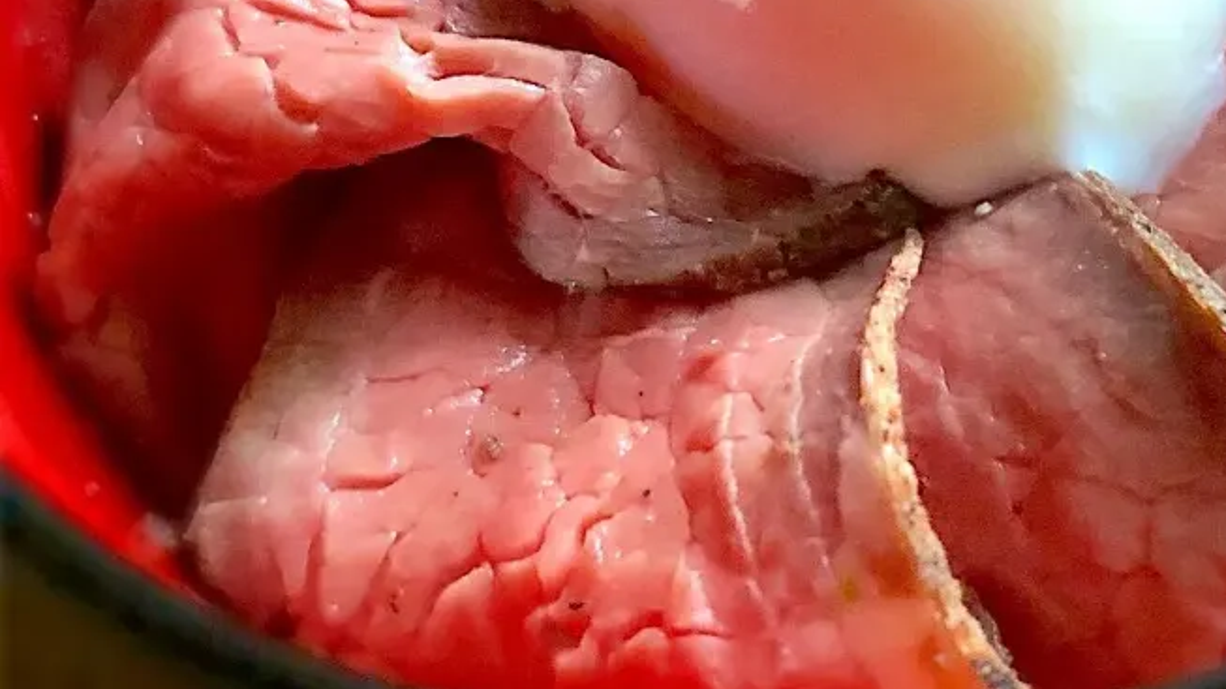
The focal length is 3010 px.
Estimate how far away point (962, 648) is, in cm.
19.6
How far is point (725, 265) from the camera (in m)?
0.218
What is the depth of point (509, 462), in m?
0.212
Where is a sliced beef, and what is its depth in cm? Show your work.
Location: (374, 64)
Edge pixels: (96, 10), (909, 203)
Size in the image = sqrt((909 - 96)^2 + (203 - 10)^2) = 836 px
Physical size: about 6.1 cm
Depth = focal length * physical size / size in the image = 3010 * 6.1 / 836 = 22.0 cm
